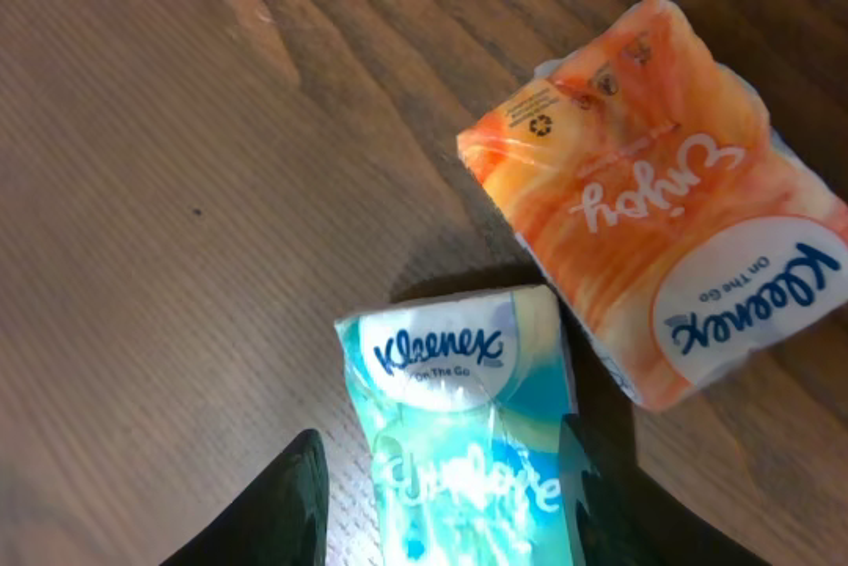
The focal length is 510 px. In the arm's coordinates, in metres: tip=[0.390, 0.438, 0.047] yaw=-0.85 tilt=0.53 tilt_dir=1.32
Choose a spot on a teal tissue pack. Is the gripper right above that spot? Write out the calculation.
Teal tissue pack: at (471, 433)
Going straight down, the gripper lands at: (456, 437)
Error right in the image ≈ 0.003 m
Error up in the image ≈ 0.002 m
Image right, in the arm's axes = (cos(yaw), sin(yaw)) = (cos(-0.85), sin(-0.85)) = (0.660, -0.751)
Image up, in the arm's axes = (-sin(yaw), cos(yaw)) = (0.751, 0.660)
Move = error right × image right + error up × image up = 0.003 × (0.660, -0.751) + 0.002 × (0.751, 0.660) = (0.003, -0.001) m
Goal = tip + move = (0.390, 0.438) + (0.003, -0.001) = (0.393, 0.437) m
Distance to move = √(0.003² + (-0.001)²) = 0.003 m
Lined up (within 0.02 m)? 0.003 < 0.02, so yes
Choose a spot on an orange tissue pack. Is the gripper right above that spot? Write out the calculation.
Orange tissue pack: at (677, 205)
Going straight down, the gripper lands at: (456, 437)
Error right in the image ≈ 0.044 m
Error up in the image ≈ 0.050 m
Image right, in the arm's axes = (cos(yaw), sin(yaw)) = (cos(-0.85), sin(-0.85)) = (0.660, -0.751)
Image up, in the arm's axes = (-sin(yaw), cos(yaw)) = (0.751, 0.660)
Move = error right × image right + error up × image up = 0.044 × (0.660, -0.751) + 0.050 × (0.751, 0.660) = (0.067, 0.000) m
Goal = tip + move = (0.390, 0.438) + (0.067, 0.000) = (0.457, 0.438) m
Distance to move = √(0.067² + 0.000²) = 0.067 m
Lined up (within 0.02 m)? 0.067 ≥ 0.02, so no
